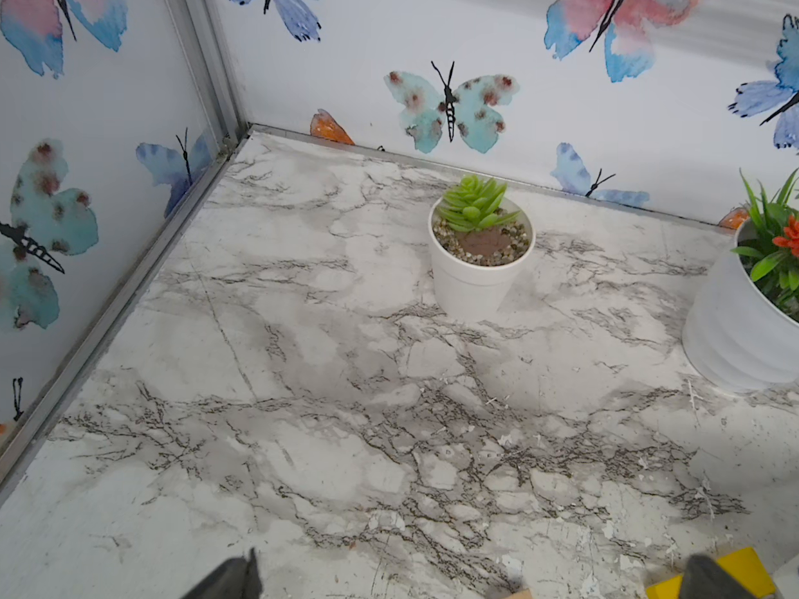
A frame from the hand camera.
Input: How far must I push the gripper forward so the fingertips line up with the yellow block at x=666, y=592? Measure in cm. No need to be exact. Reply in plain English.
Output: Ignoring sideways offset, the yellow block at x=666, y=592 is ahead of the fingertips along the tool axis by 13 cm.
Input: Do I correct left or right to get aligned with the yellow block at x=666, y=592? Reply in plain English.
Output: With respect to the fingers, the yellow block at x=666, y=592 is located on the right.
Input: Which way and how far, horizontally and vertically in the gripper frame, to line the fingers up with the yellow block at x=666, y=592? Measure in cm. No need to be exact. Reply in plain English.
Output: The in-plane displacement from the gripper axis to the yellow block at x=666, y=592 amounts to 15 cm to the right and 20 cm down.
